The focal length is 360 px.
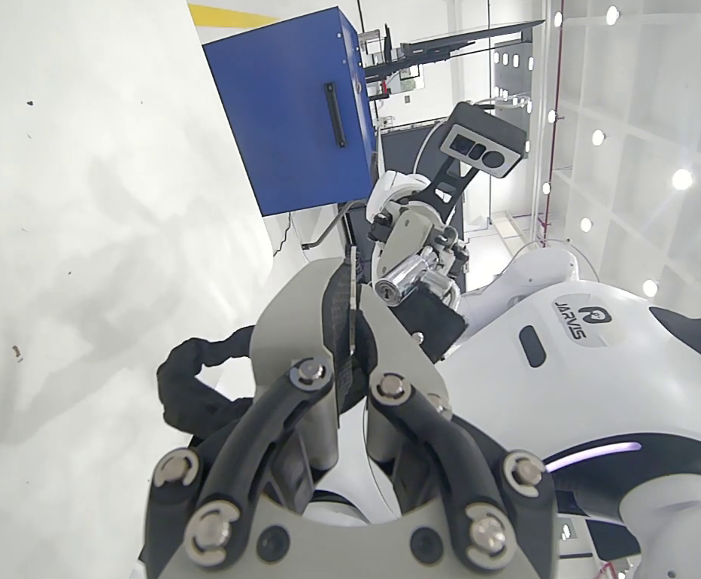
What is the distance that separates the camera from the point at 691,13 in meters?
3.390

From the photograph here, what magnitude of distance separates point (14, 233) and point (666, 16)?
234.58 inches

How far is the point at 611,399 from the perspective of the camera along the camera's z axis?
351 millimetres

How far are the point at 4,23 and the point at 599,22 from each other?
6695mm

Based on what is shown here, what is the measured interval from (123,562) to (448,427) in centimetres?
37.1

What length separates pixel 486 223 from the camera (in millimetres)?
6664

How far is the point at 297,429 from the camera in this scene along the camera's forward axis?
0.279ft

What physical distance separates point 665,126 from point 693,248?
1.518 metres

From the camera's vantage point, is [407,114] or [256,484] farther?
[407,114]

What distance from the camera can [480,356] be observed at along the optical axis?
0.492 m

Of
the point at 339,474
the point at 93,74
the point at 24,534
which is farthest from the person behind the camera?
the point at 339,474

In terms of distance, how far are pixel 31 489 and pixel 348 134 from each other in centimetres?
81.2

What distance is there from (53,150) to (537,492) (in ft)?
1.304

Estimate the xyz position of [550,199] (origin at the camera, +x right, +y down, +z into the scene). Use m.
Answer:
(3.700, -1.666, 6.508)

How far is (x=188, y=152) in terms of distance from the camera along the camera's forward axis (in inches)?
19.68

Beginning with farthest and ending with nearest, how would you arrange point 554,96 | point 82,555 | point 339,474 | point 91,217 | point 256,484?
1. point 554,96
2. point 339,474
3. point 91,217
4. point 82,555
5. point 256,484

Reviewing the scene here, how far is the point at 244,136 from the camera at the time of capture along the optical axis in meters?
0.848

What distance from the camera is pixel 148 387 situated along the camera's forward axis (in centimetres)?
36.3

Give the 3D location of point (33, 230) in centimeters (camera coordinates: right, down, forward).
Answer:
(-24.4, -4.6, 26.8)

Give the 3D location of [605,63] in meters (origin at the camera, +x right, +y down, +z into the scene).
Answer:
(3.543, -3.132, 4.720)

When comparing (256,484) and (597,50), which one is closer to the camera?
(256,484)

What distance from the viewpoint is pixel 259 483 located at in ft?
0.227

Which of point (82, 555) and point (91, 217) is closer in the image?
point (82, 555)
